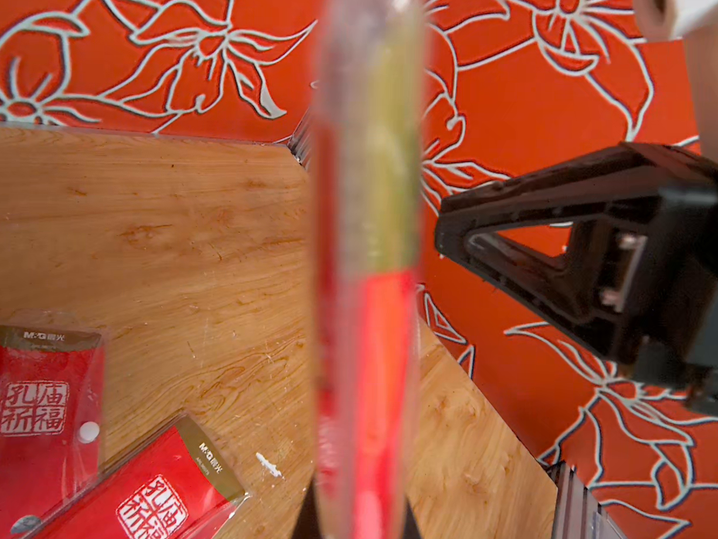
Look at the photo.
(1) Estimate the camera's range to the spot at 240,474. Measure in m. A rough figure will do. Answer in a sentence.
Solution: The spot at 240,474 is at a depth of 0.33 metres.
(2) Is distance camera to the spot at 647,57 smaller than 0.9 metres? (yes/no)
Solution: yes
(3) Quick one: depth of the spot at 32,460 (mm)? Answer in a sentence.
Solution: From where the picture was taken, the spot at 32,460 is about 253 millimetres away.
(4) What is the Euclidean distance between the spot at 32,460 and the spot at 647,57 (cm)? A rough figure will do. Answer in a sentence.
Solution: distance from the spot at 32,460 to the spot at 647,57 is roughly 74 centimetres
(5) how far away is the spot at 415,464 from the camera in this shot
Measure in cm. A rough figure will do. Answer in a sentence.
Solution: The z-distance from the camera to the spot at 415,464 is 46 centimetres.
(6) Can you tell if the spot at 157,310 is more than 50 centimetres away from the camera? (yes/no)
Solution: no
